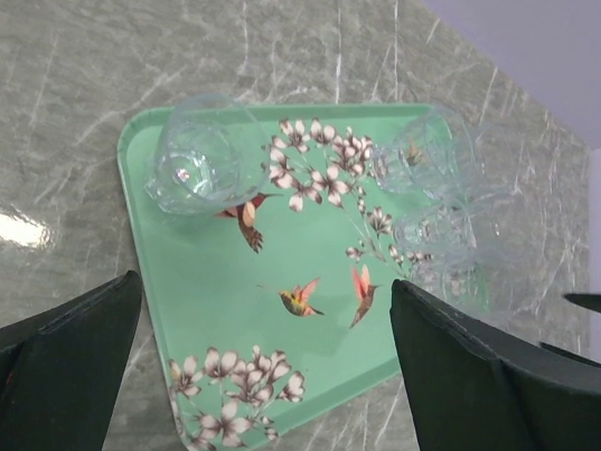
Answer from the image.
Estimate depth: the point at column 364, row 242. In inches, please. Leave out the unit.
19.8
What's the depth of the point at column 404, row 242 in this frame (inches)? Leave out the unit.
21.2
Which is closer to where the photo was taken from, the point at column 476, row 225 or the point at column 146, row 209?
point at column 146, row 209
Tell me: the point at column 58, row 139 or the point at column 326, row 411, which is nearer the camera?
point at column 58, row 139
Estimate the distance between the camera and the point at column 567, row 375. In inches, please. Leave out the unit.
2.8
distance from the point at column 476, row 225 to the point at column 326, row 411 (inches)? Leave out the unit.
14.4
